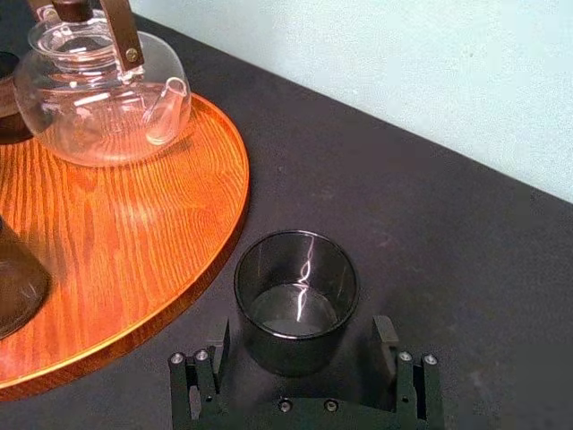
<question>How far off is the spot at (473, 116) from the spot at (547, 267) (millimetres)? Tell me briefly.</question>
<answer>The distance is about 148 mm.</answer>
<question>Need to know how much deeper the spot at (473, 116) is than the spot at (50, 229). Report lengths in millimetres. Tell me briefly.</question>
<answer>Just about 55 mm.</answer>
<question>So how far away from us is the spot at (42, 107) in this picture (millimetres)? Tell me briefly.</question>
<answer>Roughly 279 mm.</answer>
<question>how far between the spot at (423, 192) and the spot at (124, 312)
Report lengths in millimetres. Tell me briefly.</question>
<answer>It comes to 254 mm.</answer>
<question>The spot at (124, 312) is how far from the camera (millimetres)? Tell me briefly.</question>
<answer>About 227 mm from the camera.</answer>
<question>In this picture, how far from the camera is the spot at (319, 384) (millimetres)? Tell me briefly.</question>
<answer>Roughly 203 mm from the viewpoint.</answer>
